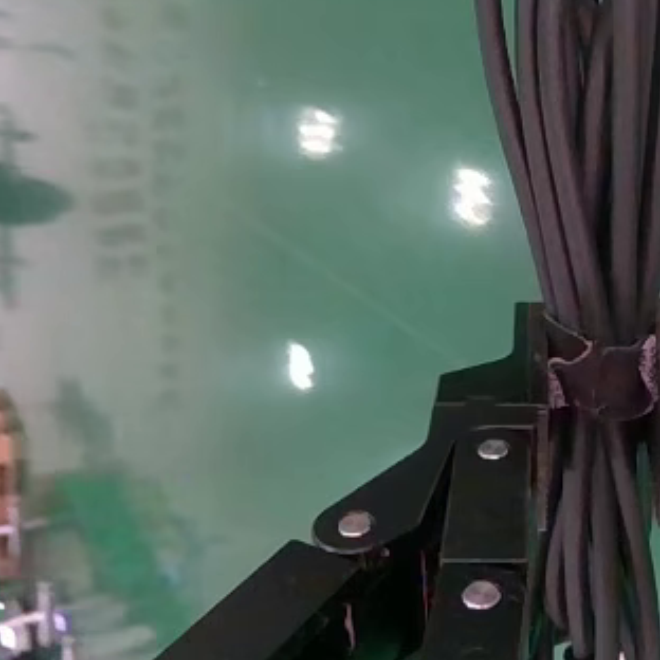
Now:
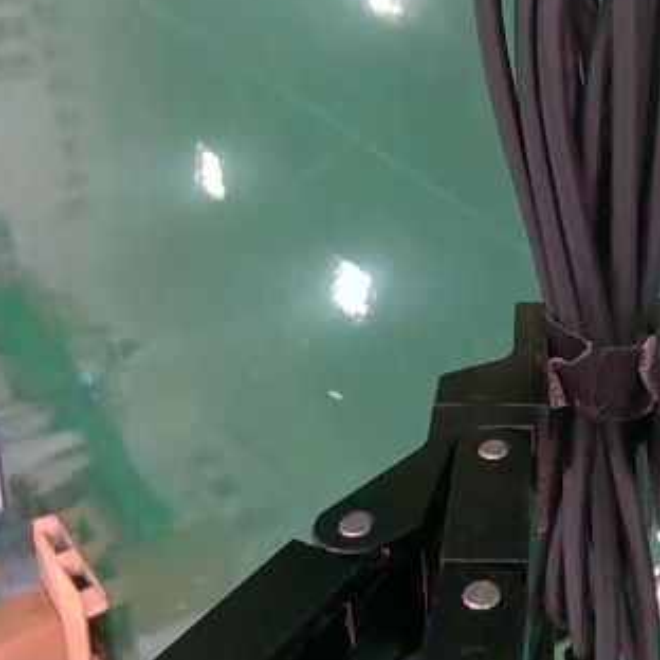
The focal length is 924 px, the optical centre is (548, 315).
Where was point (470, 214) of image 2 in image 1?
hidden
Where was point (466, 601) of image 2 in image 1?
on the gripper
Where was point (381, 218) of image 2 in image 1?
hidden
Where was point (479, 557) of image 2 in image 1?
on the gripper
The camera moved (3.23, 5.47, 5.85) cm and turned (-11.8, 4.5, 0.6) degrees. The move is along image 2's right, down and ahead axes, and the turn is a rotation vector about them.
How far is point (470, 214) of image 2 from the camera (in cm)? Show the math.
Same point in image 1: hidden, so can't triangulate
Estimated depth ≈ 57.1 cm
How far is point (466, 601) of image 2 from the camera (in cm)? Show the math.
Same point in image 1: it moves with the camera, so can't triangulate
Estimated depth ≈ 9.4 cm
